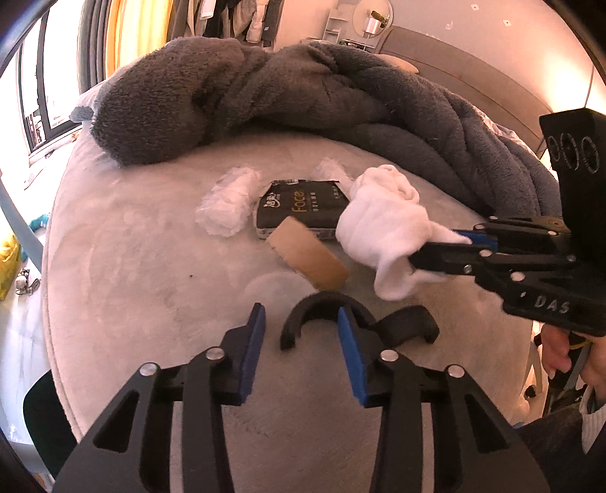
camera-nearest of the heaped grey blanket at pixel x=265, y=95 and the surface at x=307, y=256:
surface at x=307, y=256
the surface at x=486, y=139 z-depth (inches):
10.1
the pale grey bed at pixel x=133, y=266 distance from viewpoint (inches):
4.8
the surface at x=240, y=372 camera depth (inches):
2.8
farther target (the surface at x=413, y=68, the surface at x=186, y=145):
surface at x=413, y=68
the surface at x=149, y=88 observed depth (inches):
5.3
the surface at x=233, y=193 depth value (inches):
6.0
